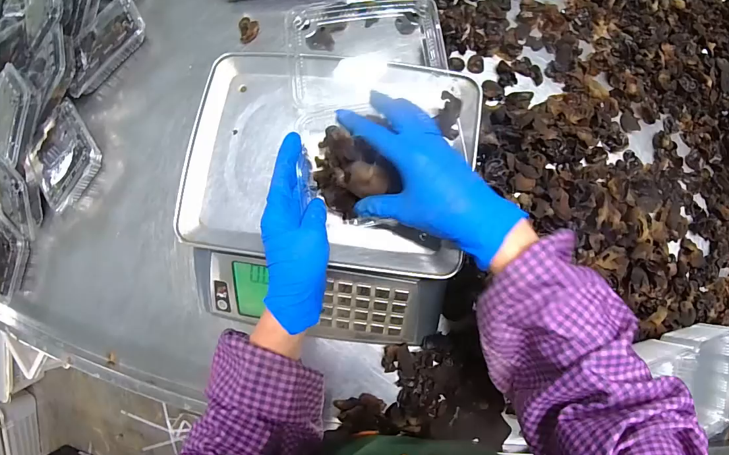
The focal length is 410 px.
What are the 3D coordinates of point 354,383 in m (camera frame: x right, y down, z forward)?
(-0.017, 0.210, 0.521)

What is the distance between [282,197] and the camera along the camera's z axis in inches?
14.54

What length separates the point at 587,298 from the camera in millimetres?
293

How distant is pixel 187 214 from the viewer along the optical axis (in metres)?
0.44

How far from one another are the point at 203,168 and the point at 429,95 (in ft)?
0.90

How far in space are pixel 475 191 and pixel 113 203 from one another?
0.56m

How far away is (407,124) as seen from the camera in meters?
0.35

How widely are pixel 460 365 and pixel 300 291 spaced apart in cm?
27.5

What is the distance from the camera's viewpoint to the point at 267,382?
0.32 m

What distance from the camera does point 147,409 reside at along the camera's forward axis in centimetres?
129.6

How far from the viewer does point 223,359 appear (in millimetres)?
349

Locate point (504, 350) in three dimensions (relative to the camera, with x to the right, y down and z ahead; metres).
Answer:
(0.126, 0.112, 0.342)

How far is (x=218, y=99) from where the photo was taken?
0.46m

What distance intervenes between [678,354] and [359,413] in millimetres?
432

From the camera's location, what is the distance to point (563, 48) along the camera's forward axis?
54.3cm

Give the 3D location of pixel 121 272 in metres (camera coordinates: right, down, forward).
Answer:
(-0.392, 0.059, 0.559)

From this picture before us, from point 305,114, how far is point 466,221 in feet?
0.78
